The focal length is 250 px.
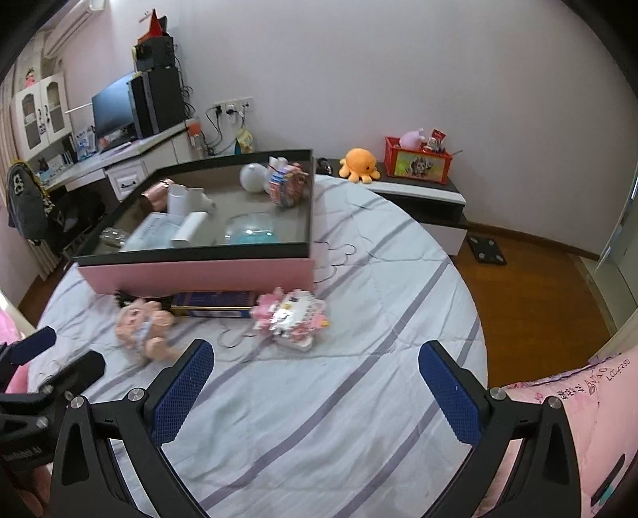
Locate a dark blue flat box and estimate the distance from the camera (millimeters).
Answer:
(213, 305), 195 millimeters

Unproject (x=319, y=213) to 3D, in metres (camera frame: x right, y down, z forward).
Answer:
(0.007, -0.074, 0.302)

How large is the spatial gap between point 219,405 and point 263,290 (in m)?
0.10

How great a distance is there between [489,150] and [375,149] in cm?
73.4

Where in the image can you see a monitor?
(116, 108)

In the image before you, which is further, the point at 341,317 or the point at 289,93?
the point at 289,93

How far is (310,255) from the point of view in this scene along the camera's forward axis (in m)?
0.18

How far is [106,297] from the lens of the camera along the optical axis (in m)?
0.21

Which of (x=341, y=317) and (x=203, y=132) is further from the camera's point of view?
(x=203, y=132)

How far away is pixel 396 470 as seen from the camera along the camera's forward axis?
108mm

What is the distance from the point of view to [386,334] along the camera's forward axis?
0.18 metres

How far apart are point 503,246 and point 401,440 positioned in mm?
1828

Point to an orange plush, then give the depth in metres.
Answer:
[359,163], 1.014 metres

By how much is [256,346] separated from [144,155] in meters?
1.14

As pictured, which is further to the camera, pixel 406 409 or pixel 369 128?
pixel 369 128

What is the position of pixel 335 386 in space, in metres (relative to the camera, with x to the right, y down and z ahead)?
(0.014, 0.078, 0.155)

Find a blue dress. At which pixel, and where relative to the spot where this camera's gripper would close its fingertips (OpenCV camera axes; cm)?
(146, 329), offset (-12.8, 0.6, 2.1)

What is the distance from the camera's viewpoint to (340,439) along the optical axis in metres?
0.13

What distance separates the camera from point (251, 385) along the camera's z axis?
0.516 ft

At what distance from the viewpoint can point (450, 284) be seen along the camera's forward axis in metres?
0.21

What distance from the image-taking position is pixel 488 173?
1.16 meters

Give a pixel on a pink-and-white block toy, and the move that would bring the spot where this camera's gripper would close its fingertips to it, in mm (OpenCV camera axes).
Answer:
[293, 317], offset (-16, -5, 42)
